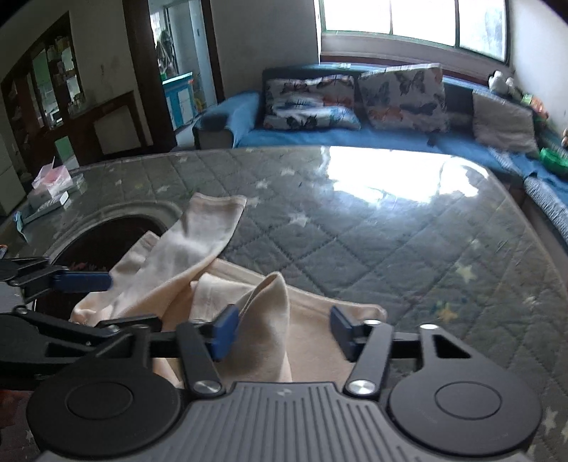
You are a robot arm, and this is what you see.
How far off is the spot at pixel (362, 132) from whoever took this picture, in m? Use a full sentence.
From where the picture was taken, the spot at pixel (362, 132) is about 1.37 m away.
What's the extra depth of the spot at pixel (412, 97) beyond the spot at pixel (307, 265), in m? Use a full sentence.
The depth of the spot at pixel (412, 97) exceeds that of the spot at pixel (307, 265) by 1.10 m.
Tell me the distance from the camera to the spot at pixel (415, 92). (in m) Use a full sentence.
The spot at pixel (415, 92) has a depth from the camera of 1.33 m.
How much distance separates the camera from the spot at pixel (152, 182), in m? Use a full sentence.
The spot at pixel (152, 182) appears at a camera distance of 0.42 m.
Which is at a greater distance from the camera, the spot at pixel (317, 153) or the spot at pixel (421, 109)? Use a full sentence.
Between the spot at pixel (317, 153) and the spot at pixel (421, 109), the one lying at greater depth is the spot at pixel (421, 109).
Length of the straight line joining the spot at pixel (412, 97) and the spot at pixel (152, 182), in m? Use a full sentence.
The distance from the spot at pixel (412, 97) to the spot at pixel (152, 182) is 1.64 m.
